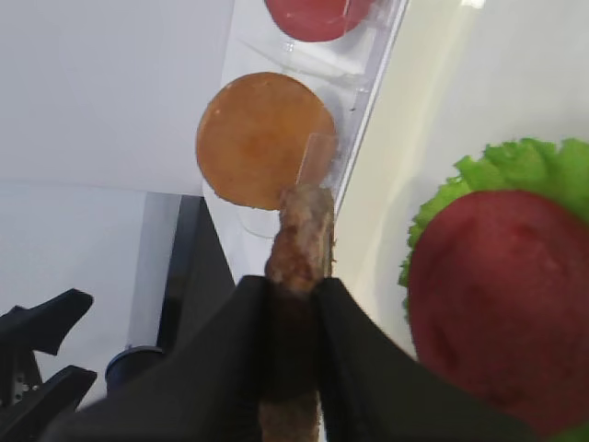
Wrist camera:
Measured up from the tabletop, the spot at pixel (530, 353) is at 35 mm.
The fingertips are 105 mm off the tabletop.
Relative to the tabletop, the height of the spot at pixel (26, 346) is 189 mm.
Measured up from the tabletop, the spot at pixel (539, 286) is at 34 mm.
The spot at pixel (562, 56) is 0 mm above the tabletop.
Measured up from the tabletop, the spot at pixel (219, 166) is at 77 mm.
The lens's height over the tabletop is 160 mm.
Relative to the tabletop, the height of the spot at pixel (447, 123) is 0 mm.
